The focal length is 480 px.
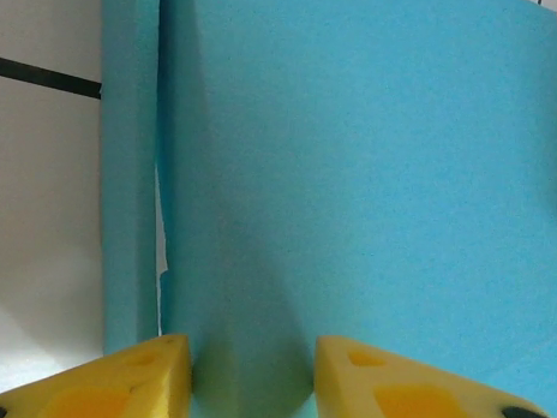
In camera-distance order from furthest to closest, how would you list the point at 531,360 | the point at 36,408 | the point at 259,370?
1. the point at 531,360
2. the point at 259,370
3. the point at 36,408

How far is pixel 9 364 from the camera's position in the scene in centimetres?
10.8

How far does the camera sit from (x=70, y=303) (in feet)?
0.379

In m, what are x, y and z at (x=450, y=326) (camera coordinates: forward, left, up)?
(0.143, -0.050, -0.034)

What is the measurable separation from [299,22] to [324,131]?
2.7 cm

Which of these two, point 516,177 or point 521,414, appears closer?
point 521,414

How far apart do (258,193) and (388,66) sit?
61mm

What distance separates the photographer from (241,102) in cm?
10.1

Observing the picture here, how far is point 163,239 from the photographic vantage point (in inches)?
4.33

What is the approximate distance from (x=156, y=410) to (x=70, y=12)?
0.295ft

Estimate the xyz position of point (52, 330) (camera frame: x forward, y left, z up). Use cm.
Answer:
(11.4, 5.5, -3.0)

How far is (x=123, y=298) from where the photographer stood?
10.8 centimetres

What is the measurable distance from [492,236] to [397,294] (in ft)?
0.181

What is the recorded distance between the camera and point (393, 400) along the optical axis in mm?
73

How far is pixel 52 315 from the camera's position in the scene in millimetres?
113

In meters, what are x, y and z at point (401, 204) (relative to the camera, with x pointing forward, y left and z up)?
(0.135, -0.034, 0.001)

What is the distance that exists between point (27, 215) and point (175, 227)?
3.5cm

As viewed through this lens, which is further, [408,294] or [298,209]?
[408,294]

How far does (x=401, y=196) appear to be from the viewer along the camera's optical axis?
0.135 meters

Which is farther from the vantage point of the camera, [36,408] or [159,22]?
[159,22]

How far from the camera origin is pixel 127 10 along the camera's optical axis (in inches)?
3.84

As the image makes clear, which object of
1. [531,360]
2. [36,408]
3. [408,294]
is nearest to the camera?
[36,408]
